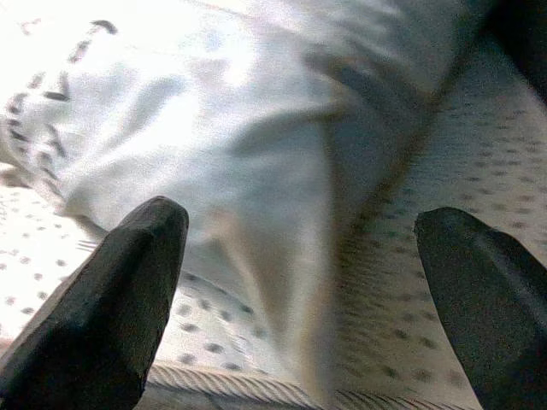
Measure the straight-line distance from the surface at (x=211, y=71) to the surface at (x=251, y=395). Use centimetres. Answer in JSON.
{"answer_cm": 16.7}

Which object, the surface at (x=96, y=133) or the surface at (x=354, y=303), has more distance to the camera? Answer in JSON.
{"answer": "surface at (x=354, y=303)"}

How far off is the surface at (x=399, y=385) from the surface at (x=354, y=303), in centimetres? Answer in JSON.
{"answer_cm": 5.0}

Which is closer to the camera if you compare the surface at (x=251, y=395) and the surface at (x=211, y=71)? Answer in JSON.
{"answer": "surface at (x=211, y=71)"}

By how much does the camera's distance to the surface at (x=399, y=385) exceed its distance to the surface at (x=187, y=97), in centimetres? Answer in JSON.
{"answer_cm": 4.9}

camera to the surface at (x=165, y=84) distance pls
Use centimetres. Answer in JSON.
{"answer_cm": 14.3}

